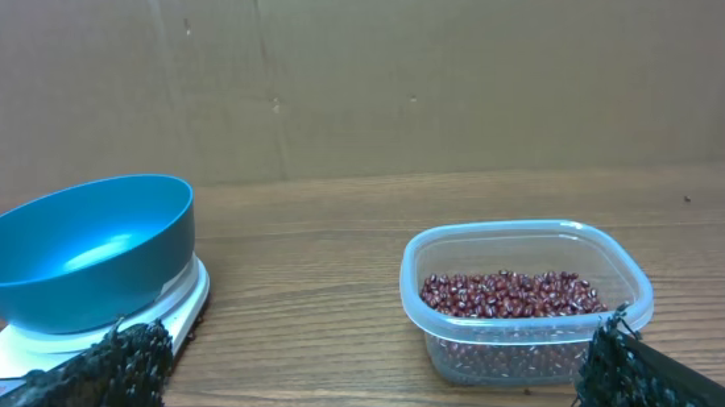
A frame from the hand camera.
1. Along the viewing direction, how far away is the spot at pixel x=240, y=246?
approx. 19.3 inches
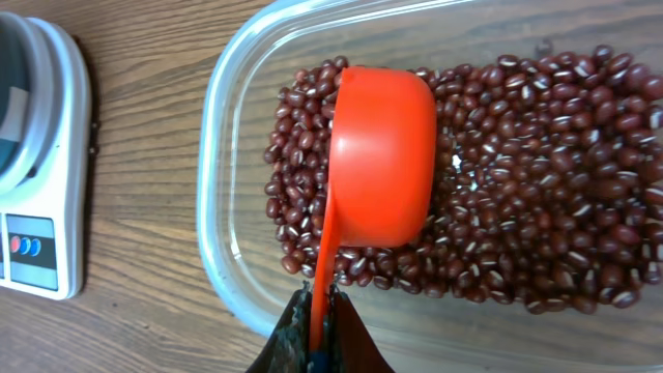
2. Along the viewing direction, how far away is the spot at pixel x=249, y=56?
approx. 4.7 inches
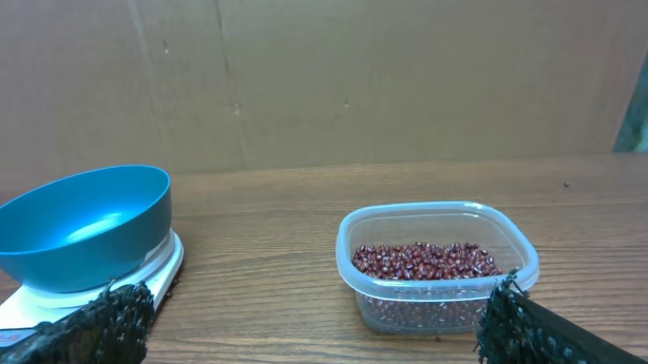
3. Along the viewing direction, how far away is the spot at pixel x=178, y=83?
approx. 22.7 inches
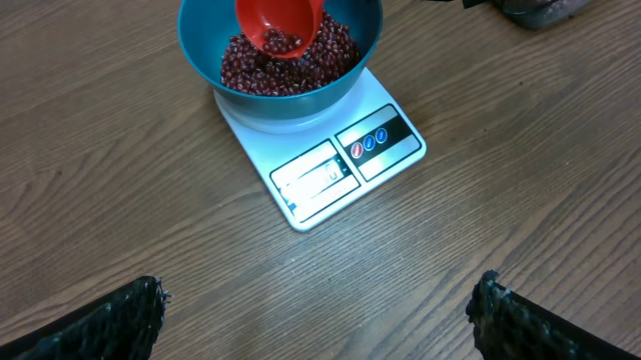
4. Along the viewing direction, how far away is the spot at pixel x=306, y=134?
approx. 12.3 inches
